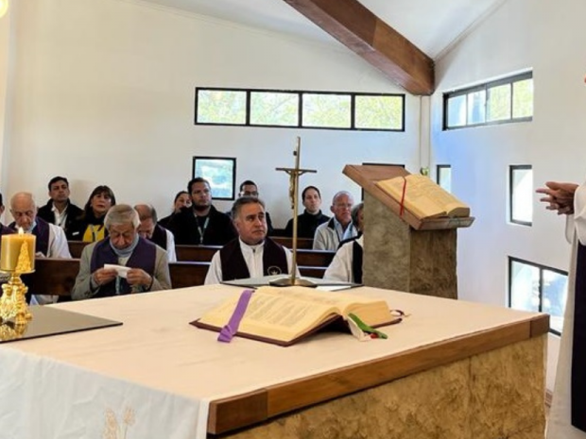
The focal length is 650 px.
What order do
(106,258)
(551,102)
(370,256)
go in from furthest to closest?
(551,102) → (106,258) → (370,256)

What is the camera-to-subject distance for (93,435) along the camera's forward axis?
4.05 ft

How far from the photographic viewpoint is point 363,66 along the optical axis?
311 inches

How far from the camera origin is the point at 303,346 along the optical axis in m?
1.42

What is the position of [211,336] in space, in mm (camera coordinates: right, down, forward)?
(-189, 272, 1525)

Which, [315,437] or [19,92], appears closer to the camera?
[315,437]

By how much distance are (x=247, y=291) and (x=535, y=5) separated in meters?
3.98

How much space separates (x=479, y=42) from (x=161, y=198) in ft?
13.4

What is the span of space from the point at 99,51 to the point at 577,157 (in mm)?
5735

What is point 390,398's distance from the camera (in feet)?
4.49

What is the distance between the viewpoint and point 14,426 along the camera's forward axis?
1391 millimetres

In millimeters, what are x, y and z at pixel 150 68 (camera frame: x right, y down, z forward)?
(-1699, -1808, 7877)

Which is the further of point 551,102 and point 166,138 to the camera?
point 166,138

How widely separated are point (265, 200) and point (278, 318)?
646 cm

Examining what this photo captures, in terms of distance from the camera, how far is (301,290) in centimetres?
174

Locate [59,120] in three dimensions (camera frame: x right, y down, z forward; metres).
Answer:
(-2.74, -1.16, 7.74)

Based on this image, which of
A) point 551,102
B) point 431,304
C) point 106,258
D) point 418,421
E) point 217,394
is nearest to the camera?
point 217,394

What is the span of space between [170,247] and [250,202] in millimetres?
2081

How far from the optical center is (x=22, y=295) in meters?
1.63

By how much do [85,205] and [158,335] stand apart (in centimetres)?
644

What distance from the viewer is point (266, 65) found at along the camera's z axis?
7933mm

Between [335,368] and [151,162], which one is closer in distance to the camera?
[335,368]

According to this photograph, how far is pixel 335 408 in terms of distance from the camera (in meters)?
1.24
